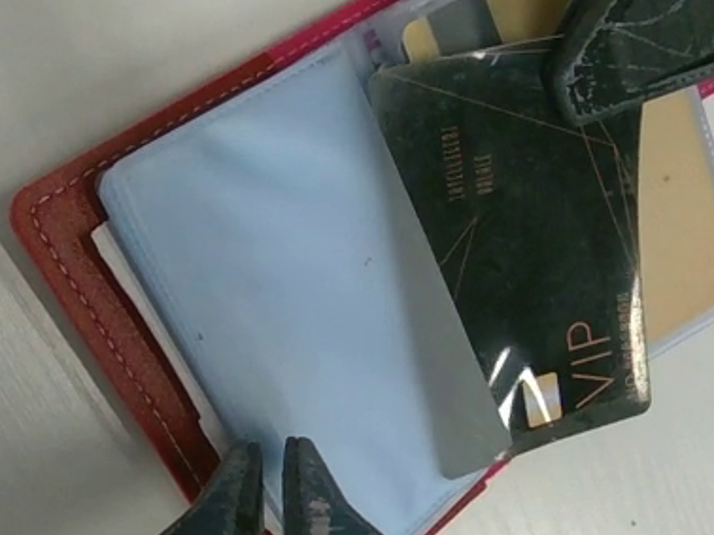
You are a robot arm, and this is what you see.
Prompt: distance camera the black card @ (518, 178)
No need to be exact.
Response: 16 cm or so.

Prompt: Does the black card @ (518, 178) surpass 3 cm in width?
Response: yes

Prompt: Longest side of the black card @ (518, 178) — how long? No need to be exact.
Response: Somewhere around 8 cm.

